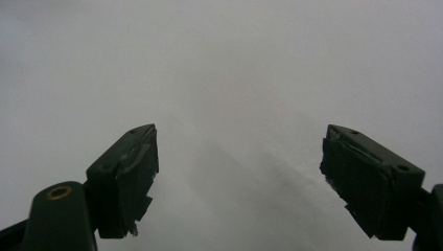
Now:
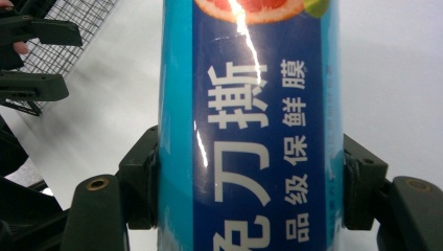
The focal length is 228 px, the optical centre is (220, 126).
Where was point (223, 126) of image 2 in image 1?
out of view
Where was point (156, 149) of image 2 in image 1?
on the gripper
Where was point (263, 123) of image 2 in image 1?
out of view
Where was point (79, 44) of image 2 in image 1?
out of view
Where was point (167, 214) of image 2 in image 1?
moved
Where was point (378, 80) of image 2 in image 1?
[319, 30]
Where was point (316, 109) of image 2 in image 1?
moved
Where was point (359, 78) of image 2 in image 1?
[304, 27]
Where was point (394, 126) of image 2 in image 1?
[331, 67]
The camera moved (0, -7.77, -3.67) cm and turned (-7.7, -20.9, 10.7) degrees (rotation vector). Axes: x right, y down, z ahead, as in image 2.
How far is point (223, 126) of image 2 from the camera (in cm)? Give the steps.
In image 1: out of view, so can't triangulate
Depth ≈ 5.8 cm
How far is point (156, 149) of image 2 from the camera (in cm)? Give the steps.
In image 1: it moves with the camera, so can't triangulate
Depth ≈ 8.0 cm
